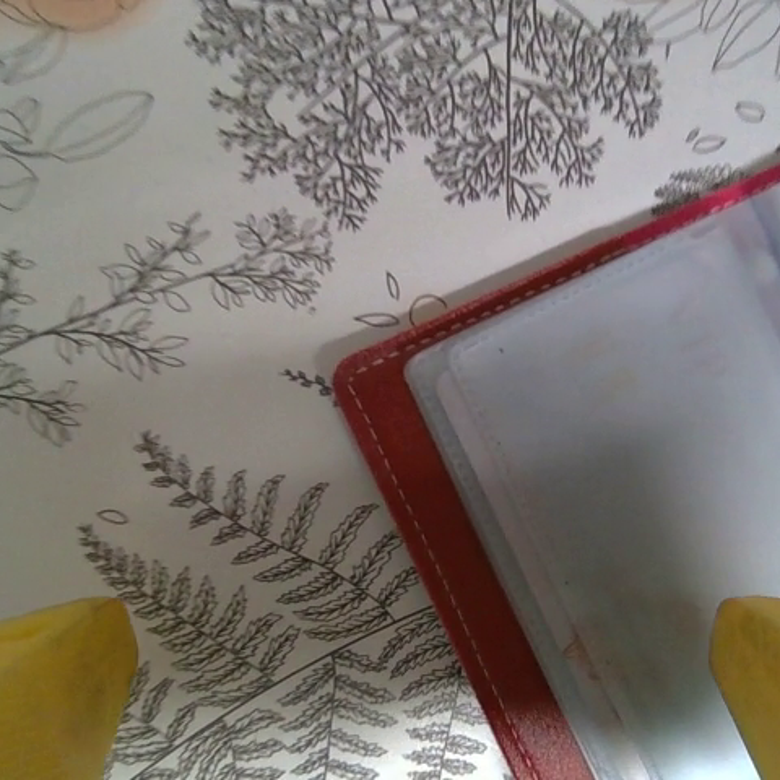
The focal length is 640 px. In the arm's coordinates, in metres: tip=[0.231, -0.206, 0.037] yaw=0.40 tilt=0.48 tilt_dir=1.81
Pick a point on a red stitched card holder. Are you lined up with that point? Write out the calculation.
Red stitched card holder: at (691, 418)
Where the gripper would land: (436, 581)
Gap right in the image ≈ 0.048 m
Gap up in the image ≈ 0.029 m
Image right, in the arm's axes = (cos(yaw), sin(yaw)) = (cos(0.40), sin(0.40)) = (0.921, 0.389)
Image up, in the arm's axes = (-sin(yaw), cos(yaw)) = (-0.389, 0.921)
Move = gap right × image right + gap up × image up = 0.048 × (0.921, 0.389) + 0.029 × (-0.389, 0.921) = (0.033, 0.045) m
New position = tip + move = (0.231, -0.206) + (0.033, 0.045) = (0.264, -0.161) m
Length of the move = √(0.033² + 0.045²) = 0.056 m
Lined up (within 0.02 m)? 0.056 ≥ 0.02, so no
